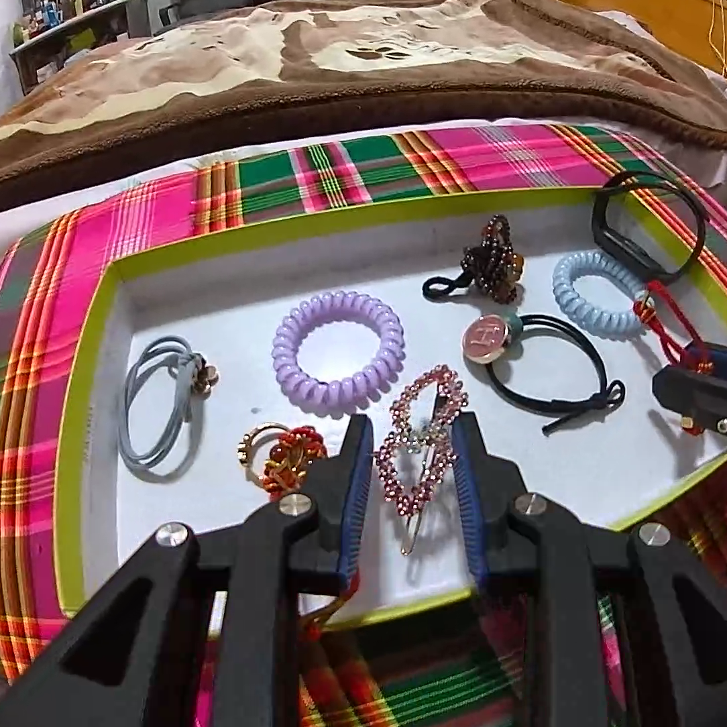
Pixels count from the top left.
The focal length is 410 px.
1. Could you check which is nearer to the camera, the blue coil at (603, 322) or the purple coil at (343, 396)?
purple coil
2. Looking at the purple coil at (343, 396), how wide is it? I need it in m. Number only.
0.051
